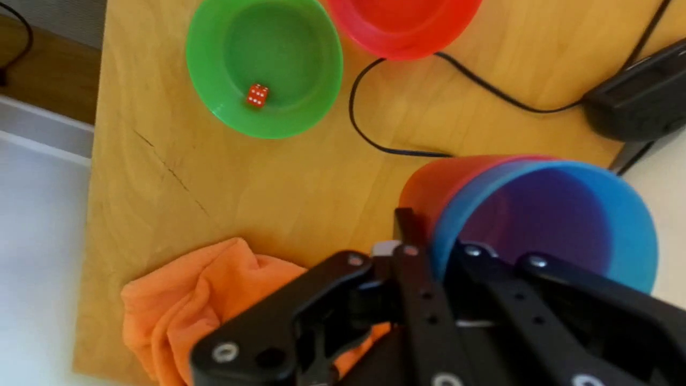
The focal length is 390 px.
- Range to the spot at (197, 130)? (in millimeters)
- Approximately 372 millimeters.
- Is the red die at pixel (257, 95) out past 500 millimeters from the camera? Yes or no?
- no
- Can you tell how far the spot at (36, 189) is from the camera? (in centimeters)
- The spot at (36, 189) sits about 87.7 centimeters away.
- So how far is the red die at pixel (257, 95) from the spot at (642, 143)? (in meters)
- That's roughly 0.379 meters.
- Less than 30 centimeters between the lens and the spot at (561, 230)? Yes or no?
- yes
